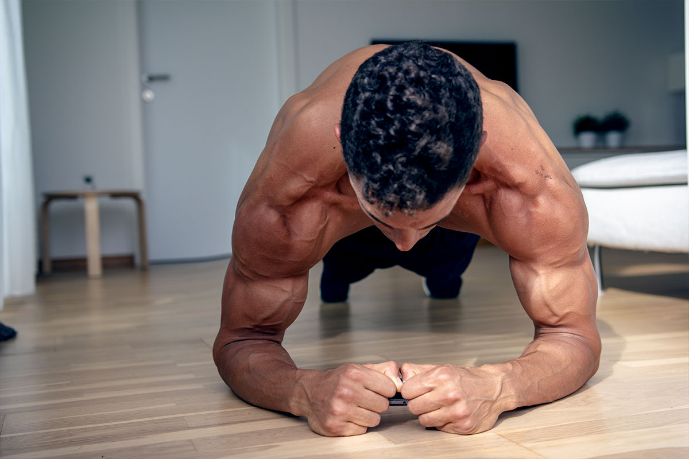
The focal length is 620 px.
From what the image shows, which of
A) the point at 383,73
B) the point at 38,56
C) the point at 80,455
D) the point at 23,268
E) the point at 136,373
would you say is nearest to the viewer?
the point at 383,73

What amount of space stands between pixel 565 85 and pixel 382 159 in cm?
503

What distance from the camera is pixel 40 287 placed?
2.91 metres

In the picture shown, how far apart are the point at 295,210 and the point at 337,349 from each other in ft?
1.65

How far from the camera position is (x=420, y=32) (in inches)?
189

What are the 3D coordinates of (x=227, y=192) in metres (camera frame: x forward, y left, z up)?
(4.41, 0.83, 0.26)

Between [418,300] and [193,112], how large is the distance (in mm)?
2751

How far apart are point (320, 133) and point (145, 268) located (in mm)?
3145

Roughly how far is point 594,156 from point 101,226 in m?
3.84

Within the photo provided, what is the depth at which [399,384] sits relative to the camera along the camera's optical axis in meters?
0.79

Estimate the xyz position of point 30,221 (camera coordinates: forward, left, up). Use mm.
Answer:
(2670, 1351, 33)

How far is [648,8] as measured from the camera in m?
5.35

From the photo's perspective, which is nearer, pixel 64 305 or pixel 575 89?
pixel 64 305

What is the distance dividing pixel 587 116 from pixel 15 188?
167 inches

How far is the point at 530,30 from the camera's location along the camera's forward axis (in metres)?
5.08

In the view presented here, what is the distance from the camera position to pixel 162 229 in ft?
14.0

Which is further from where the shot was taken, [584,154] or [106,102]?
[584,154]

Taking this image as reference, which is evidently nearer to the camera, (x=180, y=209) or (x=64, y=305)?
(x=64, y=305)

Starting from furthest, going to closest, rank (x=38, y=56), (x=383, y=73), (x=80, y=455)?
(x=38, y=56)
(x=80, y=455)
(x=383, y=73)

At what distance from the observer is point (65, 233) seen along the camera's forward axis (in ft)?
13.1

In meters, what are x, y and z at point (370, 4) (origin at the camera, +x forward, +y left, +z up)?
(4.66, -0.19, 1.69)

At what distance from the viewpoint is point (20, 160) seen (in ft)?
8.72

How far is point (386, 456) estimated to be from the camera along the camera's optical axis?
71cm
